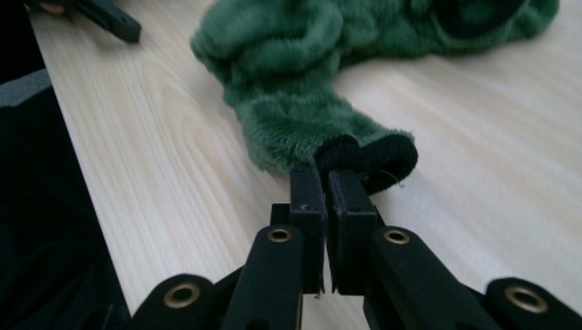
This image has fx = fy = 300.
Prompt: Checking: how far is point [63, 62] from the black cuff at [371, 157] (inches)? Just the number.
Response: 10.8

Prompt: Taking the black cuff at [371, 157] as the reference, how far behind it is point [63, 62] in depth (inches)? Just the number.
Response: 5.6

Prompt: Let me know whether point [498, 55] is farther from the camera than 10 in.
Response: No.

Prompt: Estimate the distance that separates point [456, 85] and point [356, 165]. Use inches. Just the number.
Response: 4.8

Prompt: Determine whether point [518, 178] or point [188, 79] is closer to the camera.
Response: point [518, 178]

